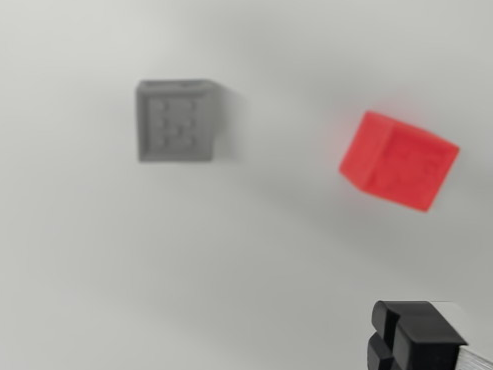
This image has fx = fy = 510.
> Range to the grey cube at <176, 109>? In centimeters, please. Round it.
36 centimeters
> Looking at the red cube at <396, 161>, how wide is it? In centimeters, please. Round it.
7 centimeters
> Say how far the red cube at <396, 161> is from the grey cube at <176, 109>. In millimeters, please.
163 millimeters
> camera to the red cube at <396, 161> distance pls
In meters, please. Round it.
0.37 meters
